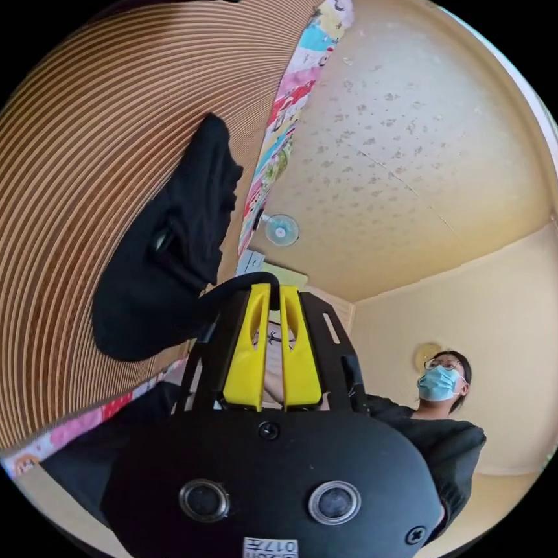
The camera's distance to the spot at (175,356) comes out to 65 centimeters.
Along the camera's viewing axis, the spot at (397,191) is 137 centimeters out.
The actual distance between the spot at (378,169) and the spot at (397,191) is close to 29 centimeters.
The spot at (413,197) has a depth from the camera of 134 centimeters.
